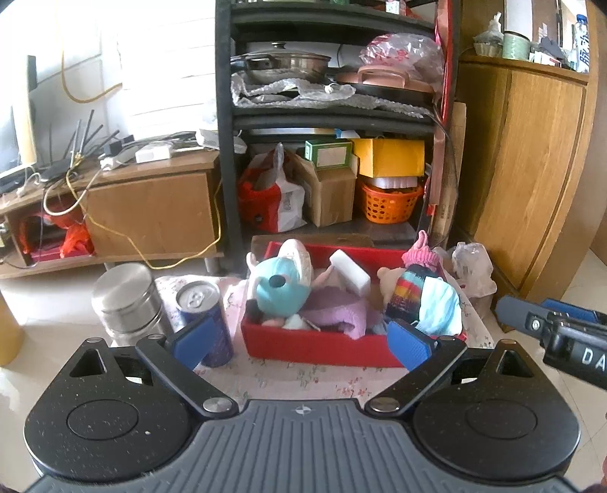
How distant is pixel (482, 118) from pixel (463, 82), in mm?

~182 millimetres

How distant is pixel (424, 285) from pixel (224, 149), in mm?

~516 millimetres

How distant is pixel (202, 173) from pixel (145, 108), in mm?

~452 millimetres

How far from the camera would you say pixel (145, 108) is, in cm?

~77.7 centimetres

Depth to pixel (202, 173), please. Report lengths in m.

~0.640 metres

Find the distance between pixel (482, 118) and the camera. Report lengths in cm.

~71.8 centimetres

